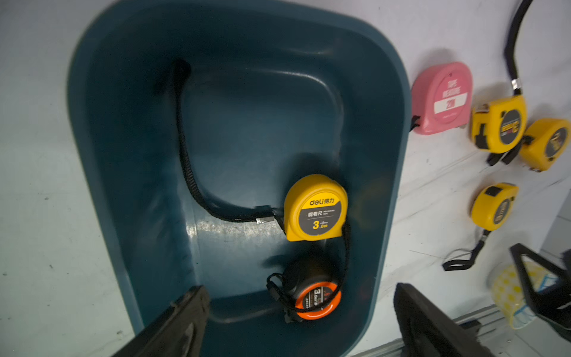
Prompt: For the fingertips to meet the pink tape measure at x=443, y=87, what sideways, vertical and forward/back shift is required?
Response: 0.13 m to the right, 0.08 m up and 0.13 m forward to reach the pink tape measure at x=443, y=87.

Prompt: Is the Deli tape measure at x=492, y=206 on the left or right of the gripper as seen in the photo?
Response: The answer is right.

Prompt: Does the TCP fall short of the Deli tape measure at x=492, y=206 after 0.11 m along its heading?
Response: Yes.

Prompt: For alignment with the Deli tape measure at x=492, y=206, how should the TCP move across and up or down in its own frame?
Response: In the tool frame, pointing the fingers straight at the Deli tape measure at x=492, y=206 calls for a shift of 0.26 m to the right and 0.06 m down.

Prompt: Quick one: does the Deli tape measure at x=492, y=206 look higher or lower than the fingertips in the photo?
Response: In the photo, the Deli tape measure at x=492, y=206 appears higher than the fingertips.

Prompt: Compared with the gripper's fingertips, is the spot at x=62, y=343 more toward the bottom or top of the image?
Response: The spot at x=62, y=343 is nearer the bottom of the image than the gripper's fingertips.

